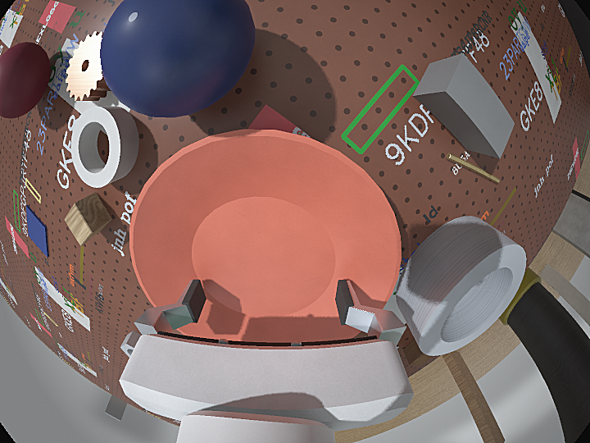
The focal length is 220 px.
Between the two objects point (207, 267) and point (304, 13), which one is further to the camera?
point (207, 267)

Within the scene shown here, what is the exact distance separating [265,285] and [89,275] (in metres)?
0.184

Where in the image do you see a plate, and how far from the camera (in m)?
(265, 236), 0.133 m

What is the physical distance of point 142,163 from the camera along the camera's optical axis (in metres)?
0.114

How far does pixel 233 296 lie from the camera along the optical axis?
15.3 cm

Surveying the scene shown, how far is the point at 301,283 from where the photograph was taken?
149 millimetres

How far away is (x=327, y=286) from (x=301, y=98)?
122 millimetres

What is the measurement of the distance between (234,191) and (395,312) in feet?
0.551

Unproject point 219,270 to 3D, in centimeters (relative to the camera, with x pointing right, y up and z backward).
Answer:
(-5.2, -3.3, -14.2)

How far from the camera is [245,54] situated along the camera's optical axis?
0.212 ft

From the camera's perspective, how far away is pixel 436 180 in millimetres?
127

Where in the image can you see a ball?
(175, 53)

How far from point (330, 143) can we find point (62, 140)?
0.677 feet

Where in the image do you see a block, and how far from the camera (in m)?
(87, 218), 0.104 m

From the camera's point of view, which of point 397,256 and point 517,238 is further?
point 517,238

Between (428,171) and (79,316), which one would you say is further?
(79,316)

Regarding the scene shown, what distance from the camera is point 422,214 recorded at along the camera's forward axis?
13.6 cm

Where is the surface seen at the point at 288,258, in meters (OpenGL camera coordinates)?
(-0.004, -0.024, -0.140)

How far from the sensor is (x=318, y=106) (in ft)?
0.353

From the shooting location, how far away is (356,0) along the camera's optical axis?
0.260 feet
